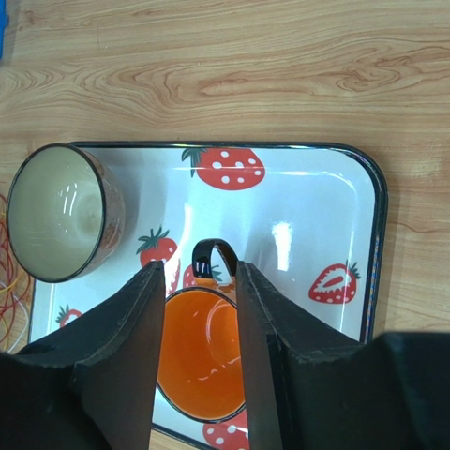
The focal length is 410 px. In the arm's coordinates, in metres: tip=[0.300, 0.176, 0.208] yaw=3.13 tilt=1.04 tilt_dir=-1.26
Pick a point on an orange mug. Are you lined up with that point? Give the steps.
Orange mug: at (205, 352)
Where the gripper would land if it went straight down: (319, 261)
Offset right in the picture ~ -0.092 m
Offset up in the picture ~ -0.077 m
Picture right, in the arm's axes = (cos(yaw), sin(yaw)) = (cos(3.13), sin(3.13)) = (-1.000, 0.012)
Picture up, in the arm's axes = (-sin(yaw), cos(yaw)) = (-0.012, -1.000)
Move = offset right * picture right + offset up * picture up = -0.092 * (-1.000, 0.012) + (-0.077) * (-0.012, -1.000) = (0.093, 0.076) m
Target = tip + move = (0.300, 0.176) + (0.093, 0.076) = (0.393, 0.252) m
Distance to move = sqrt(0.093**2 + 0.076**2) = 0.120 m
Lined up (within 0.02 m)? 0.120 >= 0.02, so no
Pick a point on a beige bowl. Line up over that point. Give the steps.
Beige bowl: at (54, 211)
Where the gripper would land if it went straight down: (319, 261)
Offset right in the picture ~ -0.265 m
Offset up in the picture ~ 0.051 m
Picture right, in the arm's axes = (cos(yaw), sin(yaw)) = (cos(3.13), sin(3.13)) = (-1.000, 0.012)
Picture up, in the arm's axes = (-sin(yaw), cos(yaw)) = (-0.012, -1.000)
Move = offset right * picture right + offset up * picture up = -0.265 * (-1.000, 0.012) + 0.051 * (-0.012, -1.000) = (0.264, -0.054) m
Target = tip + move = (0.300, 0.176) + (0.264, -0.054) = (0.564, 0.122) m
Distance to move = sqrt(0.264**2 + (-0.054)**2) = 0.269 m
Lined up before the move (within 0.02 m)? 0.269 >= 0.02, so no
